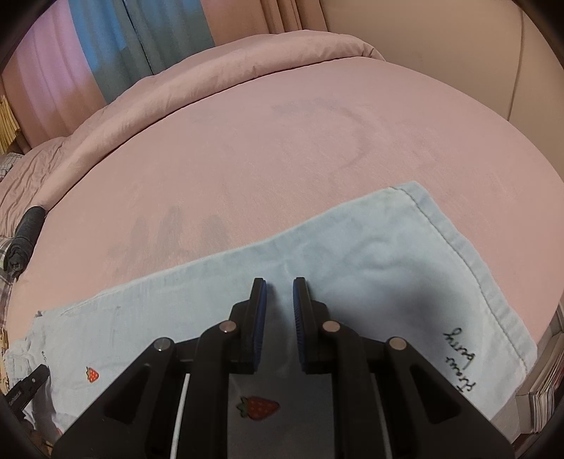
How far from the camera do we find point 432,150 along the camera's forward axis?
17.0cm

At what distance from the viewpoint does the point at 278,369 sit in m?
0.093

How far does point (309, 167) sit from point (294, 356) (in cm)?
15.0

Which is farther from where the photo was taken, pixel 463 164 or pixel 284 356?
pixel 463 164

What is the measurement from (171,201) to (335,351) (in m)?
0.207

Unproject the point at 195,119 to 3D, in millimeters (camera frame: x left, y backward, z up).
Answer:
(168, -354, 214)

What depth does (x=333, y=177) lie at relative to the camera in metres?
0.172

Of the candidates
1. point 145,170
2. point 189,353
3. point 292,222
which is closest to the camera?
point 189,353

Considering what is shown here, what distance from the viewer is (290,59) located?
16.98 inches

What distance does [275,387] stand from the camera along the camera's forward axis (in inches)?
3.44

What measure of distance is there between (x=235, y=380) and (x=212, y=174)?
190 mm

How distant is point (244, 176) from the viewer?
0.198 meters

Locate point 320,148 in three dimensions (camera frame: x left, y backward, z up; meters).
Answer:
(-0.037, -0.200, 0.080)

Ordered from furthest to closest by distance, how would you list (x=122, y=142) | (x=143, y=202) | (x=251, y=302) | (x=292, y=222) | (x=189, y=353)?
(x=122, y=142), (x=143, y=202), (x=292, y=222), (x=251, y=302), (x=189, y=353)

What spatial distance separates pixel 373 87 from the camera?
286 millimetres

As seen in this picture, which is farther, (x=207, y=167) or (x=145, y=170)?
(x=145, y=170)

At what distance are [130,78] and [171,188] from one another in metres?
1.270

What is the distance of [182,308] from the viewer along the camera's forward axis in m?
0.121

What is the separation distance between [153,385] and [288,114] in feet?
0.998

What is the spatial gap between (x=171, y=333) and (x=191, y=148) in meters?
0.249

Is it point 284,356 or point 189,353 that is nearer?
point 189,353

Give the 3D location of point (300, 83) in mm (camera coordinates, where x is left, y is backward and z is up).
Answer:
(-36, -353, 288)

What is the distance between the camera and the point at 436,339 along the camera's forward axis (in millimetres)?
83
